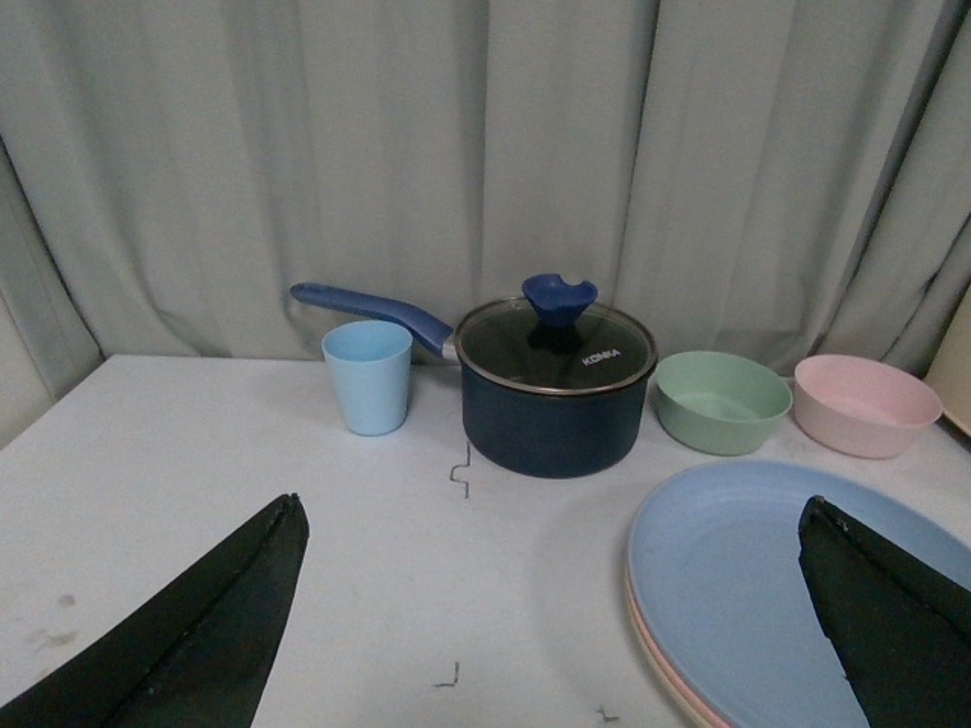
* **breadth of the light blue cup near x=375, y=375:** 6 cm
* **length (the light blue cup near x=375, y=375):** 10 cm
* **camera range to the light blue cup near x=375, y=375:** 50 cm
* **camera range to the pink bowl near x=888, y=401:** 58 cm
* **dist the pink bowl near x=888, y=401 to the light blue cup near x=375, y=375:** 48 cm
